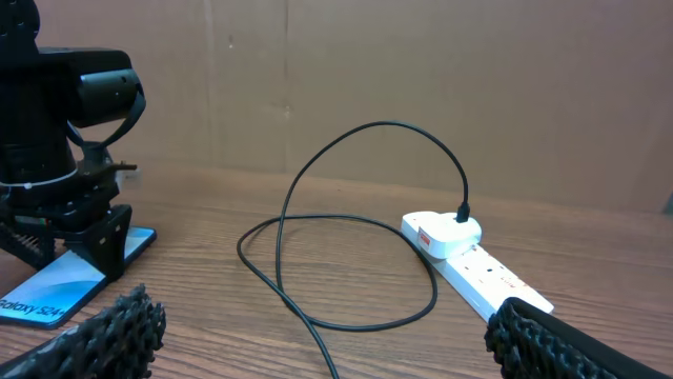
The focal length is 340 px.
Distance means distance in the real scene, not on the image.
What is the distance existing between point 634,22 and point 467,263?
43.3cm

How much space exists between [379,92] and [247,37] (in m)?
0.24

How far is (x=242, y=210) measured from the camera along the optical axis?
1.702ft

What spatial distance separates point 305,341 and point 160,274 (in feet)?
0.61

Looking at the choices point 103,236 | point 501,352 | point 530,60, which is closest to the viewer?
point 501,352

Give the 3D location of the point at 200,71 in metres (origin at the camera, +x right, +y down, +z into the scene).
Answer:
(-0.238, -0.209, 0.607)

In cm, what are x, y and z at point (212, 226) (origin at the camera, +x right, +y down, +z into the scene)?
(-16.7, 5.3, 47.2)

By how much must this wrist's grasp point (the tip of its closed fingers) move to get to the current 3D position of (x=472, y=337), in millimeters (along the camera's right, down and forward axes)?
(132, 106, 226)

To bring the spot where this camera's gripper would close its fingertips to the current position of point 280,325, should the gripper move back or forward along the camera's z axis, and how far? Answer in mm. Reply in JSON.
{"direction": "forward", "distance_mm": 228}

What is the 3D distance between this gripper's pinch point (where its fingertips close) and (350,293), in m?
0.28

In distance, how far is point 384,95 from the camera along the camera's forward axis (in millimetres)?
573

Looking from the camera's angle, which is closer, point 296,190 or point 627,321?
point 627,321

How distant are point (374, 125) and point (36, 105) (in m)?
0.42

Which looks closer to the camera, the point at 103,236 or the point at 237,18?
the point at 103,236

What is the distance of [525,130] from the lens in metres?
0.56

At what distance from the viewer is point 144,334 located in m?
0.09

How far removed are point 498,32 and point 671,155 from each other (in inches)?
13.48

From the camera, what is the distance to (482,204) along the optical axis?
0.57 m

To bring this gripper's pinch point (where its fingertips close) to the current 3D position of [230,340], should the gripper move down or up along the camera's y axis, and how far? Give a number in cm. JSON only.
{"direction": "down", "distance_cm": 10.1}

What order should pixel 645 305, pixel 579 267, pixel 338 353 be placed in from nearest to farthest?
1. pixel 338 353
2. pixel 645 305
3. pixel 579 267

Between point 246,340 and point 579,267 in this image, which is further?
point 579,267

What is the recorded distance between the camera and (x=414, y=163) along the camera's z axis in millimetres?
611

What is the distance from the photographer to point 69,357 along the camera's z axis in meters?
0.06

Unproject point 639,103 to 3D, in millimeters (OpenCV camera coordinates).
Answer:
(469, -130, 517)

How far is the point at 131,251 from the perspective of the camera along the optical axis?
15.53 inches

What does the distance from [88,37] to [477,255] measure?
74.0cm

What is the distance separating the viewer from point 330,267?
0.41 meters
